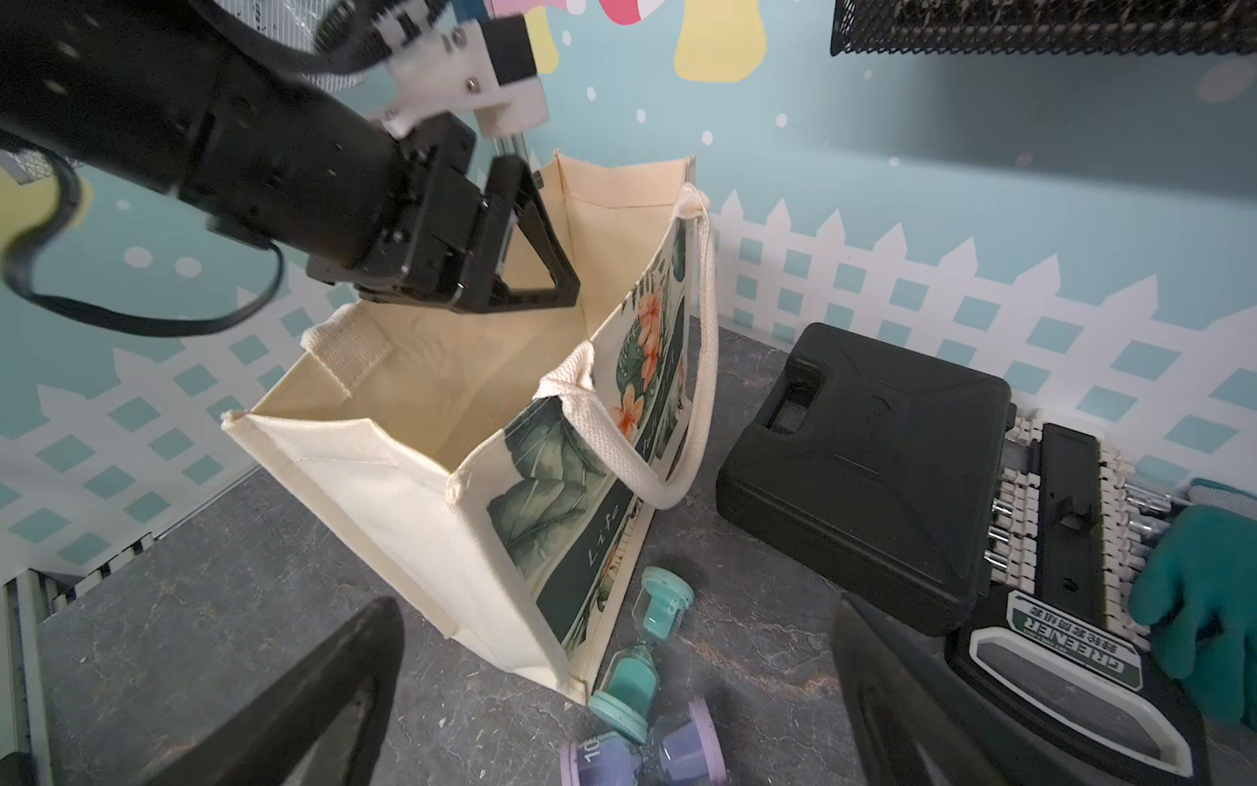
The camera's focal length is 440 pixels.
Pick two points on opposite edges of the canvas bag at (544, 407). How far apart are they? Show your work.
Physical span ≈ 28.9 cm
Edge pixels: (385, 579), (710, 230)
Apparent span = √((710 - 385)² + (579 - 230)²) = 477 px
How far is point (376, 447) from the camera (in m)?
0.18
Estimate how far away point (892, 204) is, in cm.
43.6
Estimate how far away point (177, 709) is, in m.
0.36
